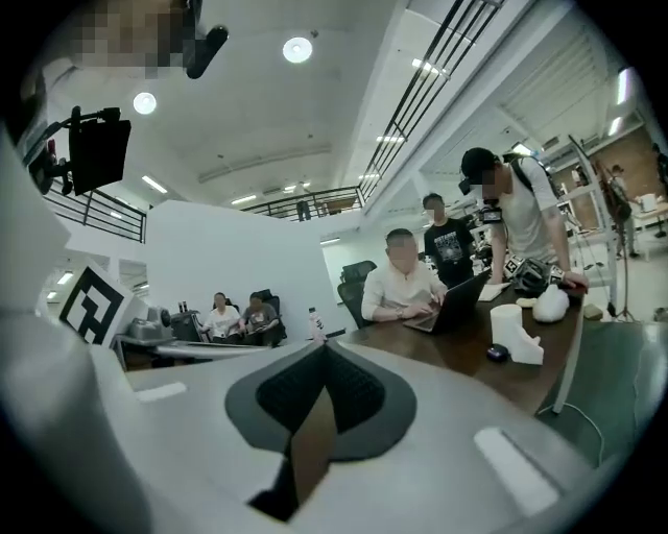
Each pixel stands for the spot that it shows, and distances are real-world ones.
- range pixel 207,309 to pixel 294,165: 554 cm
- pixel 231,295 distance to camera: 235 cm
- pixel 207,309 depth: 221 cm
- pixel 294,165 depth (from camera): 535 cm
